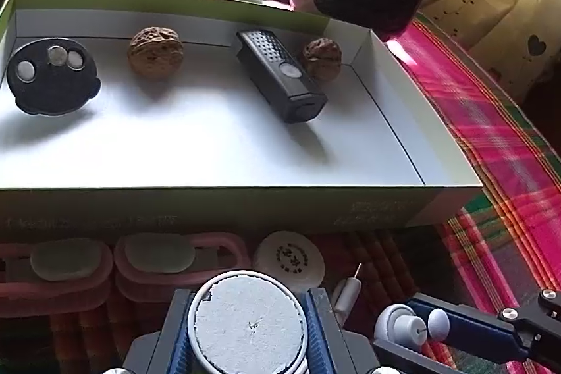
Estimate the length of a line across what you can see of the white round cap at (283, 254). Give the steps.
Physical size ≈ 2.7 cm
Endpoints: (261, 241), (323, 279)
Size in the image = sqrt((323 - 261)^2 + (279 - 241)^2) = 73 px
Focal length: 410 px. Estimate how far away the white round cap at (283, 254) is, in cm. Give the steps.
Distance = focal length * physical size / size in the image = 410 * 2.7 / 73 = 15.2 cm
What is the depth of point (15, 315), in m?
0.117
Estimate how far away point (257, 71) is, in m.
0.223
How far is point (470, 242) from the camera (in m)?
0.216
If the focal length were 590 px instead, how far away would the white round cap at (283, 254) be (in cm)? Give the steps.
Distance = focal length * physical size / size in the image = 590 * 2.7 / 73 = 21.8 cm
